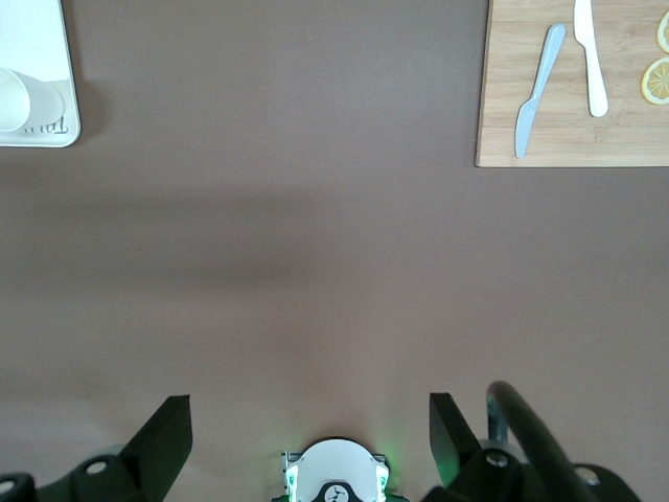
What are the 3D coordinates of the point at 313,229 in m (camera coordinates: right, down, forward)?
(-0.036, -0.035, 0.617)

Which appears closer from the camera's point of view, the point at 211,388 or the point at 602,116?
the point at 602,116

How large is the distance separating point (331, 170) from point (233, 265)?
21.1 cm

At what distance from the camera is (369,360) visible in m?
0.681

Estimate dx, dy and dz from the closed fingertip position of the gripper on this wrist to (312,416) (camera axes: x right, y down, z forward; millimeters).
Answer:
(-33, 230, 550)

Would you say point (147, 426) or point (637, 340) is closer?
point (147, 426)

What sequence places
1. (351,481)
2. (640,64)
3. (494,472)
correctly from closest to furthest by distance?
(494,472)
(640,64)
(351,481)

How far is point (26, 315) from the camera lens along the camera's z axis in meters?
0.655

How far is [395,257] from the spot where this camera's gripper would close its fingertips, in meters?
0.480

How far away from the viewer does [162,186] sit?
0.597 m

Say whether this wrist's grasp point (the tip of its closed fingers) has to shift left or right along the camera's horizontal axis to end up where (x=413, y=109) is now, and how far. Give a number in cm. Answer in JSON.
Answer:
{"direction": "right", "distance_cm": 11.8}

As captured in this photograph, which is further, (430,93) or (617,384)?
(617,384)

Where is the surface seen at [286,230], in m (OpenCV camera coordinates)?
(-0.076, -0.034, 0.617)

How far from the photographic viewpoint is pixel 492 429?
13.0 cm

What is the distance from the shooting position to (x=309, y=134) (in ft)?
1.894

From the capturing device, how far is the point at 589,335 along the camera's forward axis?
66.9 cm

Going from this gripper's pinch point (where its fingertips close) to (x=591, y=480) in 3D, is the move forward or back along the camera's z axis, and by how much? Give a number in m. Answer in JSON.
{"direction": "back", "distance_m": 0.071}

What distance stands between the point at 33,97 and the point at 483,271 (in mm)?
700

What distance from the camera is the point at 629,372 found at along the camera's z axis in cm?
68.9

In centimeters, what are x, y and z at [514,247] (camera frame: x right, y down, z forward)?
(27.6, -0.8, 62.5)

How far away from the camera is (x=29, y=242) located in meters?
0.620

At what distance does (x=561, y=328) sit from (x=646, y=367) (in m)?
0.174

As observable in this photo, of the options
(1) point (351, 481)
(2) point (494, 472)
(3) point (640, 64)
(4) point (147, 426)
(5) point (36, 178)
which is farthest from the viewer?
(1) point (351, 481)

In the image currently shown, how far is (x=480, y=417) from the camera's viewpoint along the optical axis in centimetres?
71.5

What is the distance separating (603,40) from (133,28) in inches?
24.85

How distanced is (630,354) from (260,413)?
643 millimetres

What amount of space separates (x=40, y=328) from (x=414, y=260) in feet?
2.041
